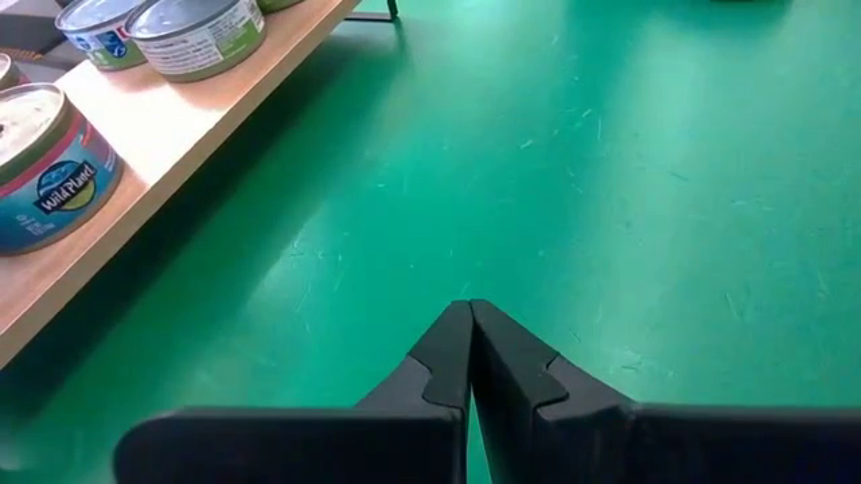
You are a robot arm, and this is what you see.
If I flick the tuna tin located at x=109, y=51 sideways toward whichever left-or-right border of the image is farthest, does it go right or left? right
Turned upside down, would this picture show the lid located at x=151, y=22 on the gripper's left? no
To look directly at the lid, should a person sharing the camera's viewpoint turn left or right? left
